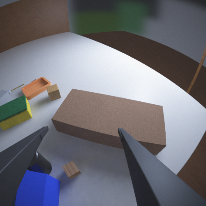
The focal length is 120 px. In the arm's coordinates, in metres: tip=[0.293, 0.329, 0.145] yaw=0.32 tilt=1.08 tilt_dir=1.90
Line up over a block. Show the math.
Block: at (71, 170)
Going straight down, the gripper lands at: (89, 162)
Error right in the image ~ -0.027 m
Error up in the image ~ -0.021 m
Image right, in the arm's axes = (cos(yaw), sin(yaw)) = (cos(0.32), sin(0.32)) = (0.949, 0.315)
Image up, in the arm's axes = (-sin(yaw), cos(yaw)) = (-0.315, 0.949)
Move = error right * image right + error up * image up = -0.027 * (0.949, 0.315) + (-0.021) * (-0.315, 0.949) = (-0.019, -0.028) m
Target = tip + move = (0.293, 0.329) + (-0.019, -0.028) = (0.274, 0.301) m
Length of the move = sqrt((-0.019)**2 + (-0.028)**2) = 0.034 m
Lined up already (within 0.02 m)? 0.034 >= 0.02, so no
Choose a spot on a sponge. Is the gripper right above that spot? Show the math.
Sponge: at (14, 113)
Going straight down, the gripper lands at: (89, 162)
Error right in the image ~ -0.181 m
Error up in the image ~ 0.085 m
Image right, in the arm's axes = (cos(yaw), sin(yaw)) = (cos(0.32), sin(0.32)) = (0.949, 0.315)
Image up, in the arm's axes = (-sin(yaw), cos(yaw)) = (-0.315, 0.949)
Move = error right * image right + error up * image up = -0.181 * (0.949, 0.315) + 0.085 * (-0.315, 0.949) = (-0.199, 0.024) m
Target = tip + move = (0.293, 0.329) + (-0.199, 0.024) = (0.094, 0.353) m
Length of the move = sqrt((-0.199)**2 + 0.024**2) = 0.200 m
Lined up (within 0.02 m)? 0.200 >= 0.02, so no
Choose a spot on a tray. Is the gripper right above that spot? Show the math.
Tray: at (35, 86)
Going straight down, the gripper lands at: (89, 162)
Error right in the image ~ -0.194 m
Error up in the image ~ 0.233 m
Image right, in the arm's axes = (cos(yaw), sin(yaw)) = (cos(0.32), sin(0.32)) = (0.949, 0.315)
Image up, in the arm's axes = (-sin(yaw), cos(yaw)) = (-0.315, 0.949)
Move = error right * image right + error up * image up = -0.194 * (0.949, 0.315) + 0.233 * (-0.315, 0.949) = (-0.258, 0.160) m
Target = tip + move = (0.293, 0.329) + (-0.258, 0.160) = (0.035, 0.489) m
Length of the move = sqrt((-0.258)**2 + 0.160**2) = 0.304 m
Lined up (within 0.02 m)? 0.304 >= 0.02, so no
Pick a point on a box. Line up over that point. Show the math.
Box: at (110, 116)
Going straight down, the gripper lands at: (89, 162)
Error right in the image ~ 0.038 m
Error up in the image ~ 0.075 m
Image right, in the arm's axes = (cos(yaw), sin(yaw)) = (cos(0.32), sin(0.32)) = (0.949, 0.315)
Image up, in the arm's axes = (-sin(yaw), cos(yaw)) = (-0.315, 0.949)
Move = error right * image right + error up * image up = 0.038 * (0.949, 0.315) + 0.075 * (-0.315, 0.949) = (0.012, 0.083) m
Target = tip + move = (0.293, 0.329) + (0.012, 0.083) = (0.305, 0.412) m
Length of the move = sqrt(0.012**2 + 0.083**2) = 0.084 m
Lined up already (within 0.02 m)? 0.084 >= 0.02, so no
